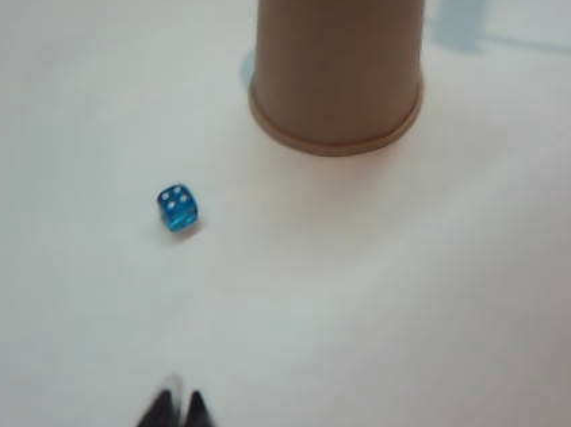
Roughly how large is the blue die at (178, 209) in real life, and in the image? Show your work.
True size ≈ 1.6 cm
Edge pixels: (167, 188), (187, 226)
Size in the image = √((187 - 167)² + (226 - 188)²) = 43 px
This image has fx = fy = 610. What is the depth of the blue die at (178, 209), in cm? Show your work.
Distance from the camera = focal length · true size / size in the image = 610 · 1.6 / 43 = 22.7 cm
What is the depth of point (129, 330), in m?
0.201
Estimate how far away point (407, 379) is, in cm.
18.3
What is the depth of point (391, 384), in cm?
18.2
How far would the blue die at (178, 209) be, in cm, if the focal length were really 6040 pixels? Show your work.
Distance from the camera = focal length · true size / size in the image = 6040 · 1.6 / 43 = 224.7 cm
